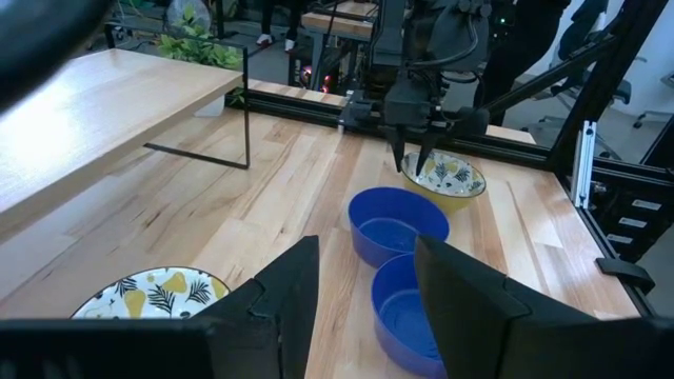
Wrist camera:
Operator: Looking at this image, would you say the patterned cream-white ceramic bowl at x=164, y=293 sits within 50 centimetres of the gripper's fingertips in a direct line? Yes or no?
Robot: yes
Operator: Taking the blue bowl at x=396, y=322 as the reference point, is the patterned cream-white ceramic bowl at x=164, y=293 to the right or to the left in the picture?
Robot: left
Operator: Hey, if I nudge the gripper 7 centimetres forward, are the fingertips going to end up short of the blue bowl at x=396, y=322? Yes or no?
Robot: yes
